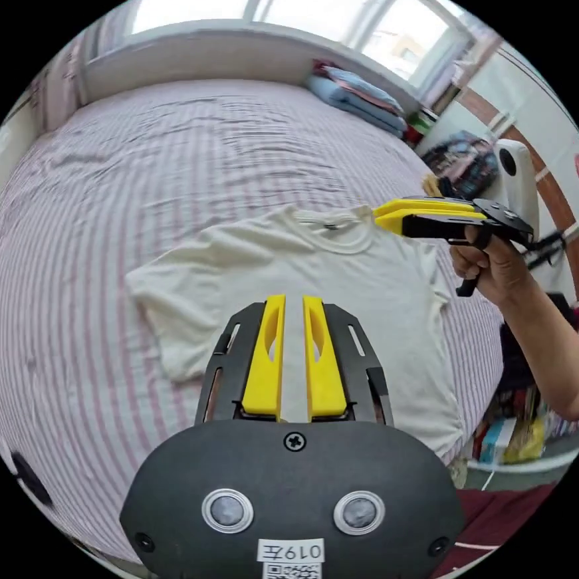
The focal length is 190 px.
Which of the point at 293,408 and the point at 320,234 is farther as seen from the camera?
the point at 320,234

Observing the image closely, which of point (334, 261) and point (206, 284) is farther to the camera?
point (334, 261)

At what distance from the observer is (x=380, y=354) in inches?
13.38

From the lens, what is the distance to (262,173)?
0.424m

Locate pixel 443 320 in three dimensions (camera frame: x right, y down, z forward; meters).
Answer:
(0.476, 0.089, 0.458)

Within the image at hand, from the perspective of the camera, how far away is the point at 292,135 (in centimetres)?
52.4

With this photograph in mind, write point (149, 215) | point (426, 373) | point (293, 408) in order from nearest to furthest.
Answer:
point (293, 408) < point (149, 215) < point (426, 373)

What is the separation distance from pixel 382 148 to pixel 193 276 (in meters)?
1.054

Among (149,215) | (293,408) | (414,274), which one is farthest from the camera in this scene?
(414,274)

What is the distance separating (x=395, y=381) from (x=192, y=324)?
0.408m

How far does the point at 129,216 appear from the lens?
0.939 feet

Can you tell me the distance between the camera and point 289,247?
0.363m

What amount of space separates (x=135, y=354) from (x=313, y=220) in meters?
0.427

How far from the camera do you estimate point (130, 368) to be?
0.214 m

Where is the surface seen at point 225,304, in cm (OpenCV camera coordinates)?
(-10.4, 2.3, 29.6)

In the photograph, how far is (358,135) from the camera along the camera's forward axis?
27.95 inches

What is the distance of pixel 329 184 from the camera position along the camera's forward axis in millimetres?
480

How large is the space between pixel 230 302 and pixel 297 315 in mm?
117

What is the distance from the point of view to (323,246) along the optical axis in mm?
384

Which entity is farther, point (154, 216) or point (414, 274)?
point (414, 274)

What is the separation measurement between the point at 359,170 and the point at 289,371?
2.198 feet

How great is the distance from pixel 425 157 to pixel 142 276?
221.4 cm

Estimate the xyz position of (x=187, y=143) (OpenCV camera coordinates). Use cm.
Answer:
(-29.0, -41.8, 39.2)
